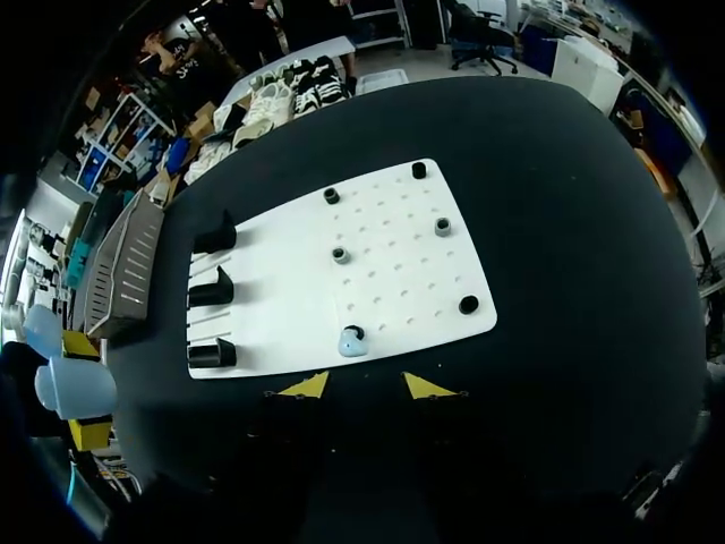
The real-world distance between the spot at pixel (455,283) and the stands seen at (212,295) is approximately 8.0 in.
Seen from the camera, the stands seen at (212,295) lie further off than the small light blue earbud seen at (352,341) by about 2.0 in.
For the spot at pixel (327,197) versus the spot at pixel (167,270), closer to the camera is the spot at pixel (327,197).
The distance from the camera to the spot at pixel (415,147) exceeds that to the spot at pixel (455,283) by 2.1 in.
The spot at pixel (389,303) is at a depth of 6.6 in.
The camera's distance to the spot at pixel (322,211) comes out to 8.1 in.
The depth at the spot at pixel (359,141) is 9.2 in.
